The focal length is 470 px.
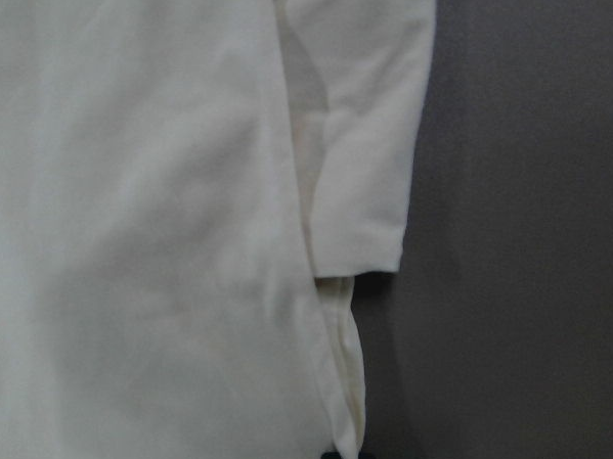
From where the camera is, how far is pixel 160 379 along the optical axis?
14.7 centimetres

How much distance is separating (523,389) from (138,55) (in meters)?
0.160

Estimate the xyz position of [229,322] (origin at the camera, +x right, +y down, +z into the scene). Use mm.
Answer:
(-24, 29, 146)

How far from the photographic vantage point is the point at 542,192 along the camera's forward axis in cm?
14.2

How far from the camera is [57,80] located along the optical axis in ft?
0.505

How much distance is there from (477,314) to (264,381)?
0.068m

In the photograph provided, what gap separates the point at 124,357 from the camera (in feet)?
0.487

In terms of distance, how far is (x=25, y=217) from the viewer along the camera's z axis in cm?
15.5

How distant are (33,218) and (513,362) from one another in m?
0.159

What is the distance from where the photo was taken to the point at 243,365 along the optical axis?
0.145 m

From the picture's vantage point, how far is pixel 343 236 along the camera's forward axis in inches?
5.61

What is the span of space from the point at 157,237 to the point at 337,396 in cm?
7.4

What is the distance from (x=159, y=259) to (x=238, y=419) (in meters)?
0.055

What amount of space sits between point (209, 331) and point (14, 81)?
10.5 cm

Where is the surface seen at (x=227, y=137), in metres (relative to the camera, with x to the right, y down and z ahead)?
(-0.024, -0.028, 0.145)

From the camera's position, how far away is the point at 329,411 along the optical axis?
5.69 inches

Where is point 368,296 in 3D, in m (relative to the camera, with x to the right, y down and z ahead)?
(0.020, 0.021, 0.149)

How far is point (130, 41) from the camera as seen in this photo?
0.493 ft
